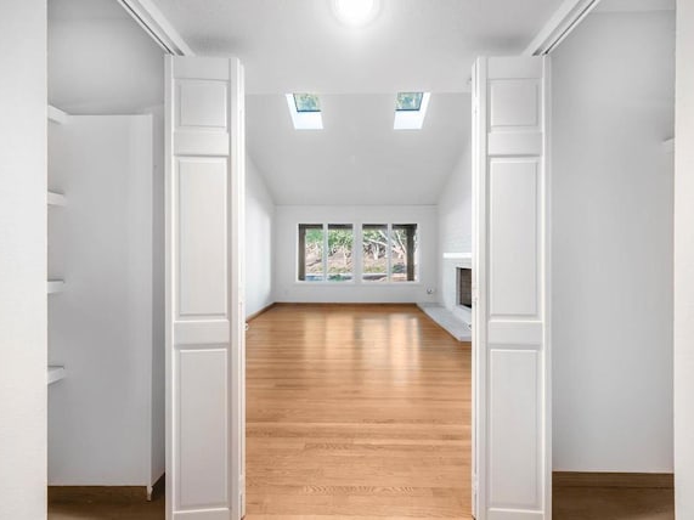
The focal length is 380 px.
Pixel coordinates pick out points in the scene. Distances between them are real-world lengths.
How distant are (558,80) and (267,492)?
2.84m

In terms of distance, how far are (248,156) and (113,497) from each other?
6363 mm

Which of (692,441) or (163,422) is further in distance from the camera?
(163,422)

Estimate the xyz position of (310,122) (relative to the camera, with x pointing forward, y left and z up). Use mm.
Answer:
(6847, 648, 2464)

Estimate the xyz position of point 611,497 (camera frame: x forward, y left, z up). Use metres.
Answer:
(2.08, -1.46, -1.31)

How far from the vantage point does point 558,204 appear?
2.14 m

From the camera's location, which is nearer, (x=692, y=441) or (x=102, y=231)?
(x=692, y=441)

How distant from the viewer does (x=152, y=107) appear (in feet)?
7.14

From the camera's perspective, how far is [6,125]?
89cm

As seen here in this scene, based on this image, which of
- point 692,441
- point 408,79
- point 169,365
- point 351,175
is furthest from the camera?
point 351,175

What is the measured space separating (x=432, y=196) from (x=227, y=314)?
26.3 ft

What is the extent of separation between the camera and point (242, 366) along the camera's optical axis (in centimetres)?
196

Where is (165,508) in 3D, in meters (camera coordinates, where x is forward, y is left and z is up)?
(1.90, 0.89, -1.22)

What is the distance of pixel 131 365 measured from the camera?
2125 mm

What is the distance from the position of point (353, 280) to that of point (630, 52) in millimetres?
8144

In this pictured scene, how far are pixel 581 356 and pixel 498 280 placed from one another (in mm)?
774

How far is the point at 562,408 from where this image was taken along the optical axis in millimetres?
2152

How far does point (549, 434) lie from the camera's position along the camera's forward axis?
6.07ft

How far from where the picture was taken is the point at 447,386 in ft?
12.0

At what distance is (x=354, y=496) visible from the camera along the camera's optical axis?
207 cm

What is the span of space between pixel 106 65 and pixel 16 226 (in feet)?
5.75

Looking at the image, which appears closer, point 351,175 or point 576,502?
point 576,502

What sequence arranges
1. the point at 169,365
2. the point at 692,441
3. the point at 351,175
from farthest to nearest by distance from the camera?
the point at 351,175 → the point at 169,365 → the point at 692,441
